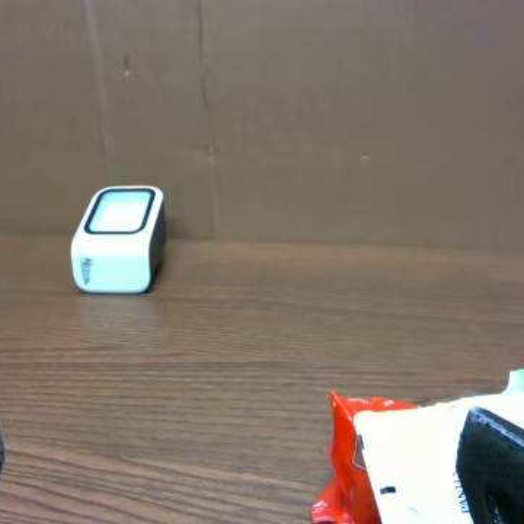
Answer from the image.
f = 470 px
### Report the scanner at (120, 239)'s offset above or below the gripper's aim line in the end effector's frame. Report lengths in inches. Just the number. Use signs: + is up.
-4.8

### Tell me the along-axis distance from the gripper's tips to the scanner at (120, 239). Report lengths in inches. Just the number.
16.0

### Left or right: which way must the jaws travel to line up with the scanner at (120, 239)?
left

